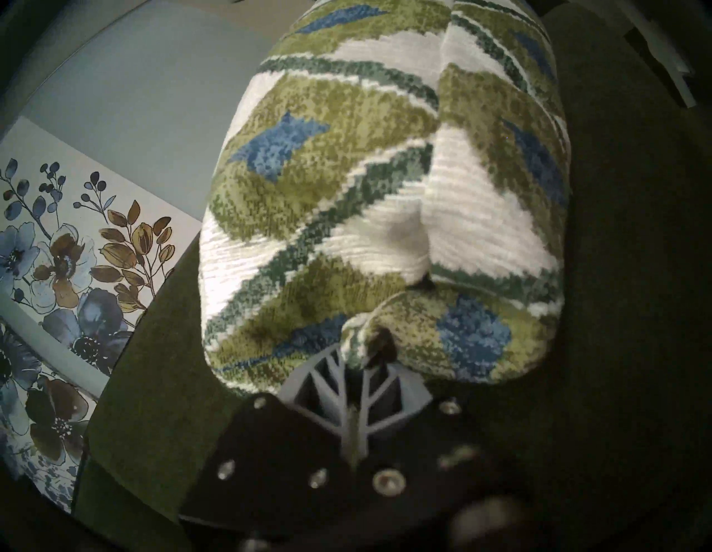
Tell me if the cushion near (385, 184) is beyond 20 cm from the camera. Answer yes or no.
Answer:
no
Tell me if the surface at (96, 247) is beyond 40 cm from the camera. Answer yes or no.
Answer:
yes
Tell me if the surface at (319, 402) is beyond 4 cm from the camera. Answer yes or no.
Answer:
yes
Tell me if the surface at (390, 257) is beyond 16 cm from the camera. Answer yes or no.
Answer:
no
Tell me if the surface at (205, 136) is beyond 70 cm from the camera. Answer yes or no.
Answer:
yes
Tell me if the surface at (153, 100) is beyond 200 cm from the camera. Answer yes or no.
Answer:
no
